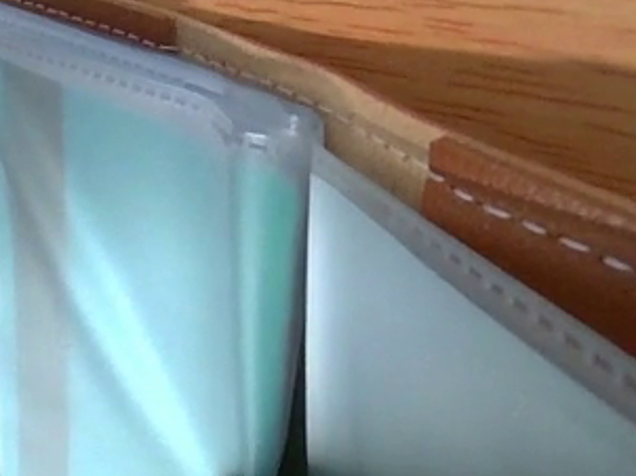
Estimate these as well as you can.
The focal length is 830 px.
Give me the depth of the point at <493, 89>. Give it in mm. Looks like 68 millimeters.
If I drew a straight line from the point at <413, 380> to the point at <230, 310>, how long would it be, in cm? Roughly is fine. Just about 2 centimeters.
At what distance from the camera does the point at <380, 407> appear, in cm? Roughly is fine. That's 7 centimeters.
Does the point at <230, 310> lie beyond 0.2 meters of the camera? No.
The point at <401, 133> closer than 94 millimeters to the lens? Yes.
